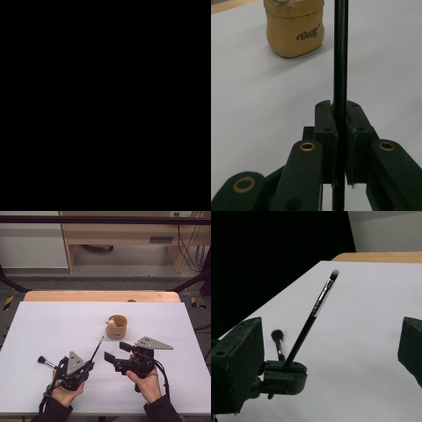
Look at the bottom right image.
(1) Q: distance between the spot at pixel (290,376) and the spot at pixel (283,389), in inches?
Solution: 0.6 inches
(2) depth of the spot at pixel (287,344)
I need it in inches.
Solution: 14.6 inches
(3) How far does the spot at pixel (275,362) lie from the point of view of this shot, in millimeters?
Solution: 185 millimeters
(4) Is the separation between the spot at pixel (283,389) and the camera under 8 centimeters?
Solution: No
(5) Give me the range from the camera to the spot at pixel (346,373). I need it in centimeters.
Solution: 27.2 centimeters
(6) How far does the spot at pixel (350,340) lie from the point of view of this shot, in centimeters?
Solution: 31.8 centimeters
